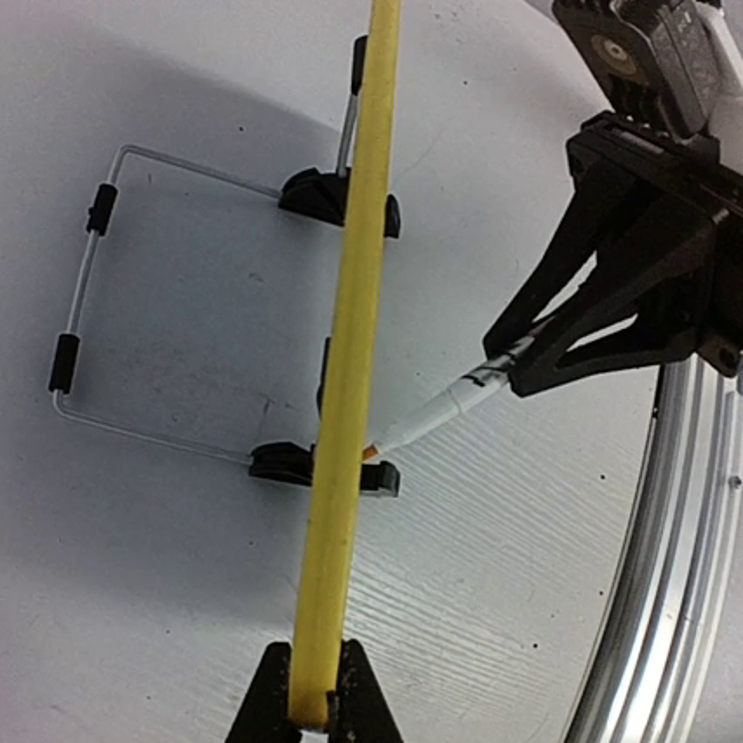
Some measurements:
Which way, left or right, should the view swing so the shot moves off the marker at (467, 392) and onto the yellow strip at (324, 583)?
left
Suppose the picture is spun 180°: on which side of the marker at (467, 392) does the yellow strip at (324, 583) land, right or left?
right
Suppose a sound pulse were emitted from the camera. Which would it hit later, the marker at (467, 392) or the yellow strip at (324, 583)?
the marker
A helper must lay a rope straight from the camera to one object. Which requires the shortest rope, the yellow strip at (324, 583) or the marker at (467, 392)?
the yellow strip
